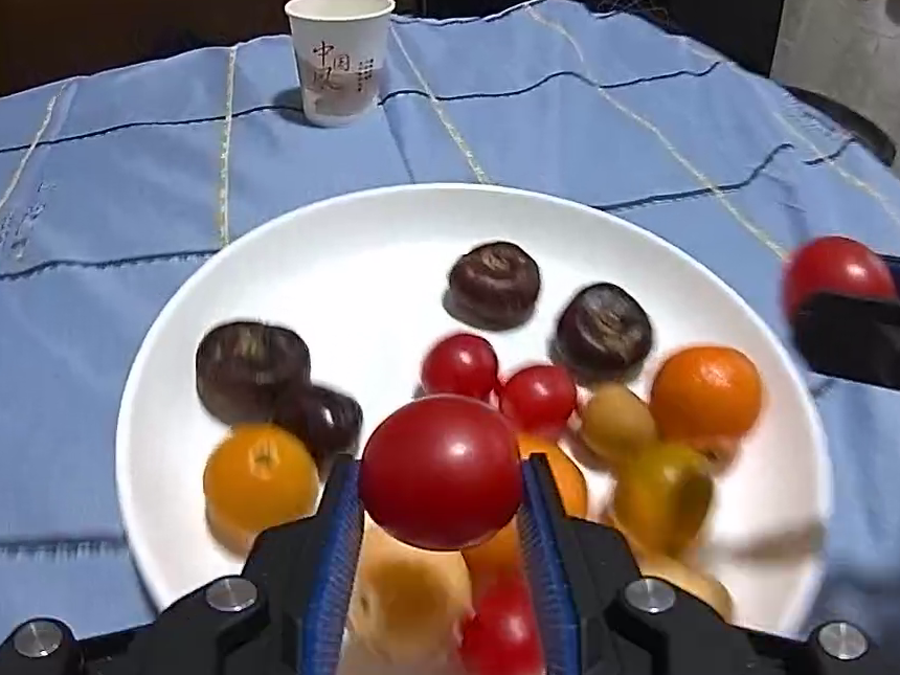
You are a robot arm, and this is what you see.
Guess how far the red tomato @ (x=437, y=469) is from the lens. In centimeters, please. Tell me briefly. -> The distance between the lens and the red tomato @ (x=437, y=469) is 10.5cm.
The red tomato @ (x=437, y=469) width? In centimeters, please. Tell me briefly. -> In reality, the red tomato @ (x=437, y=469) is 2.8cm wide.
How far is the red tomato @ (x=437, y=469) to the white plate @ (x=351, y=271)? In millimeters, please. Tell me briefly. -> From the red tomato @ (x=437, y=469) to the white plate @ (x=351, y=271) it is 192mm.
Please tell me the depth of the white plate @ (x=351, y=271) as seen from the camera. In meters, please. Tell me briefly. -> The camera sees the white plate @ (x=351, y=271) at a depth of 0.287m.
